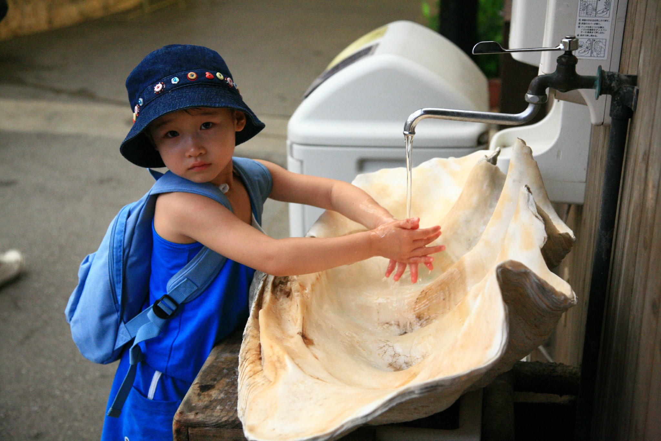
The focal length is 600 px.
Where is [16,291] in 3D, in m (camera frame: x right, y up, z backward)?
(-1.59, -0.36, -3.05)

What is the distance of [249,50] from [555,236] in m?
7.40

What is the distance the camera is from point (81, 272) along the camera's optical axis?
1.39 meters

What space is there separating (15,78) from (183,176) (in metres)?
6.42

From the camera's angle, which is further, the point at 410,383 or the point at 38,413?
the point at 38,413

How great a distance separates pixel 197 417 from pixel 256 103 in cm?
527

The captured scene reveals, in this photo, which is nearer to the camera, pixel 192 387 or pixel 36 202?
pixel 192 387

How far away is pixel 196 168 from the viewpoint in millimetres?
1251

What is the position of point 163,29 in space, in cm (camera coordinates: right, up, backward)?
(-246, 280, -881)

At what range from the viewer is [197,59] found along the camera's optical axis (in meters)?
1.22

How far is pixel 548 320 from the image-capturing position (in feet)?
2.90

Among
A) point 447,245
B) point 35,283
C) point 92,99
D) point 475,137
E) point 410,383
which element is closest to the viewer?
point 410,383

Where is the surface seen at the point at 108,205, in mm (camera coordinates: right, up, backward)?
(-1501, 98, -4051)

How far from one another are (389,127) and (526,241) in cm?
129

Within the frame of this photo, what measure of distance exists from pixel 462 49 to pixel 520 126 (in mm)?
2513

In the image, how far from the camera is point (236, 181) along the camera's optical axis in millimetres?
1460

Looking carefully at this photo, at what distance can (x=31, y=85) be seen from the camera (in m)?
6.42

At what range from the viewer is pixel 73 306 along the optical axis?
1380 millimetres

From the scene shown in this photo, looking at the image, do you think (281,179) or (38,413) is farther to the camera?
(38,413)

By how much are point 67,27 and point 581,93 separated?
9289 millimetres

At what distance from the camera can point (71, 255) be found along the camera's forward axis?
11.3 ft

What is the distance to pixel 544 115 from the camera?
3037 mm

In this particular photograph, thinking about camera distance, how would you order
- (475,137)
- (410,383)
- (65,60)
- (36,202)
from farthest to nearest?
(65,60), (36,202), (475,137), (410,383)
